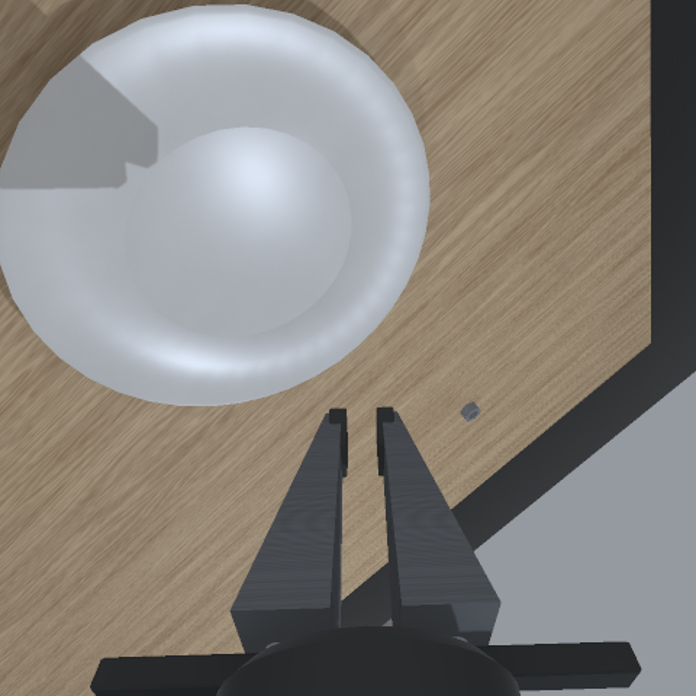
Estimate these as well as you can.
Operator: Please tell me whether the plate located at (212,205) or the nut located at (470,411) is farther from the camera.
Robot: the nut
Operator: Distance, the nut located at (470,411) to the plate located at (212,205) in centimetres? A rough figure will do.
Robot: approx. 36 cm
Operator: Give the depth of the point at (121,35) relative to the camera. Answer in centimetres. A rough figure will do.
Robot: approx. 16 cm
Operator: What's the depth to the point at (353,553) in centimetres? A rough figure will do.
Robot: approx. 62 cm
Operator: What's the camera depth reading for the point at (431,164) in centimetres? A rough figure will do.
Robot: approx. 27 cm
